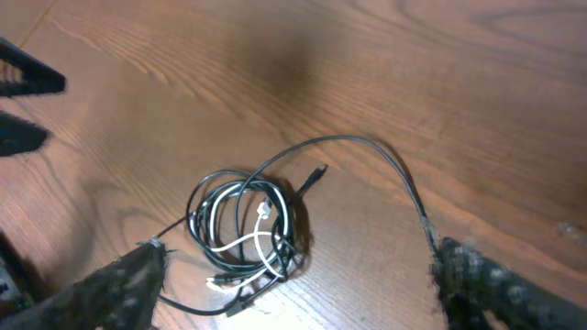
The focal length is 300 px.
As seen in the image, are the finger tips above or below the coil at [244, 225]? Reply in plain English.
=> In the image, the finger tips are below the coil at [244, 225].
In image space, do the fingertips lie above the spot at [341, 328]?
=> Yes.
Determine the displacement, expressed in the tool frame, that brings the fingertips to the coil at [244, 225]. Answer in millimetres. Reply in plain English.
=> The fingertips will meet the coil at [244, 225] after a gripper-frame move of 61 mm left, 159 mm down and 243 mm forward.
